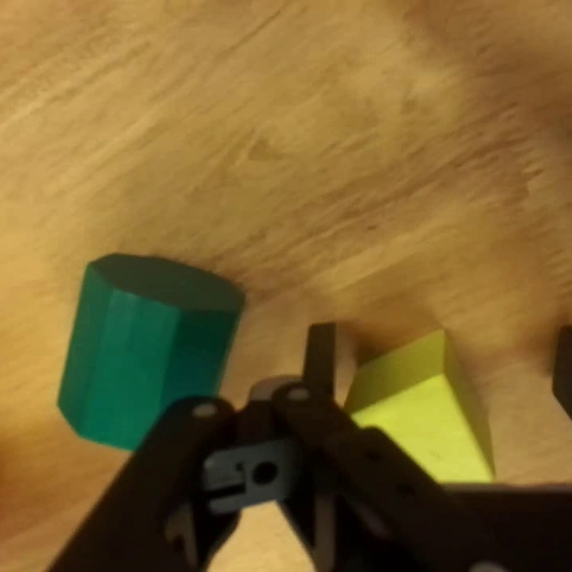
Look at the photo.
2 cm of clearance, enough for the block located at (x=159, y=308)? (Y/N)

N

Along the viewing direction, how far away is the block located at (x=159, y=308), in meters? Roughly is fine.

It's about 0.13 m away.

